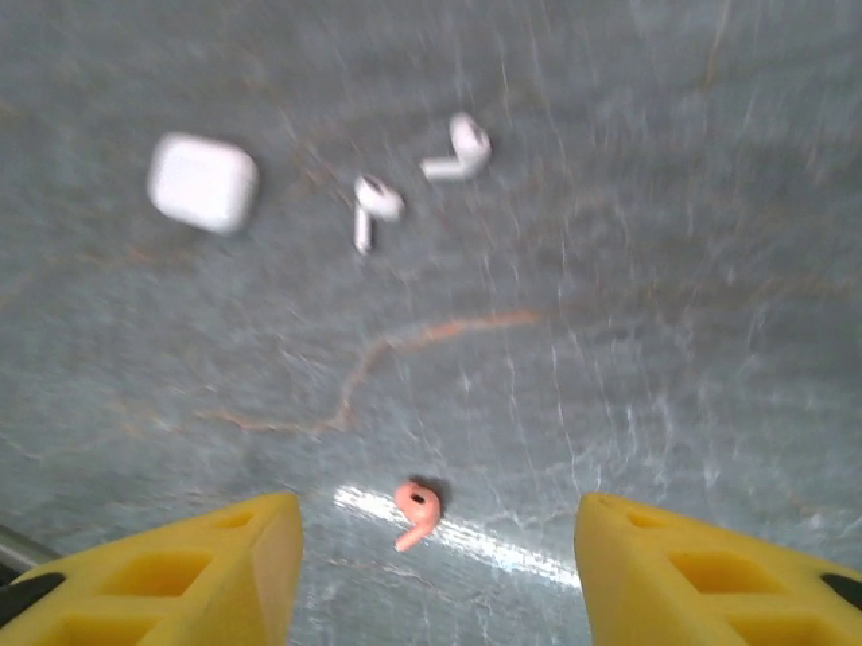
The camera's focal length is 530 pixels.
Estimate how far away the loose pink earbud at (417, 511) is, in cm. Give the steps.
Physical span ≈ 2.7 cm
Edges: (417, 480), (418, 541)
Span in pixels = √((418 − 417)² + (541 − 480)²) = 61 px
Depth = focal length × physical span ÷ span in pixels = 530 × 2.7 ÷ 61 = 23.5 cm
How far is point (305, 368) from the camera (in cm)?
26.1
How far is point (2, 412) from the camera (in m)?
0.342
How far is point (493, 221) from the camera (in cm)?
23.1
